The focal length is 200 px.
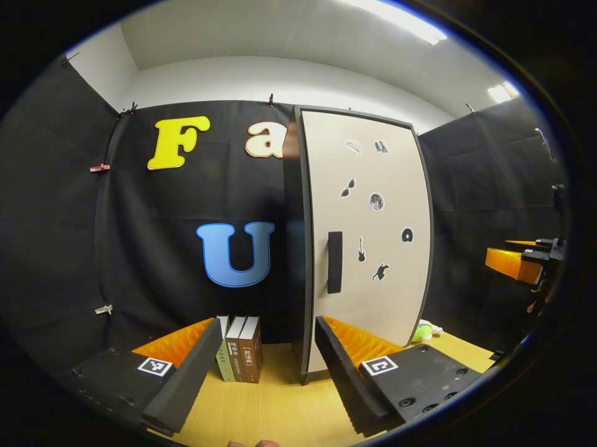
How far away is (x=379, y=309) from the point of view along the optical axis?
441mm

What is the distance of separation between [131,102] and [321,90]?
113.8 centimetres

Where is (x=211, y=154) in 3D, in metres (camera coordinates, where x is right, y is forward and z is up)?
(-0.376, 0.778, 0.355)

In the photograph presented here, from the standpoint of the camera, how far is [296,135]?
1.467ft

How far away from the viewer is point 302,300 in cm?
44.8

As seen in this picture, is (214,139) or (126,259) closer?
(126,259)

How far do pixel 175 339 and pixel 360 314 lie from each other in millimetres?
450

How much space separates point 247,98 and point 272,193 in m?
0.639

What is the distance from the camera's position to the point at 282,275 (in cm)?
83.1

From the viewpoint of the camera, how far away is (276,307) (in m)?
0.815

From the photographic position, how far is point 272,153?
2.831 feet

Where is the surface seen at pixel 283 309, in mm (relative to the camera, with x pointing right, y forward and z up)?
(-54, 820, -441)

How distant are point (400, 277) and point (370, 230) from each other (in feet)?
0.559

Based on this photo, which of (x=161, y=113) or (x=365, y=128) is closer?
(x=365, y=128)

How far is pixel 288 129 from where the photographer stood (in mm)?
534

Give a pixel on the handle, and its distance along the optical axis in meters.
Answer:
(334, 262), 0.392 meters

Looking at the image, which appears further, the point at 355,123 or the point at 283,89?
the point at 283,89

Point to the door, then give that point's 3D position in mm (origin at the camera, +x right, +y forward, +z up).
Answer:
(368, 236), at (161, 434, -32)

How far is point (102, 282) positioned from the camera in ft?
1.578
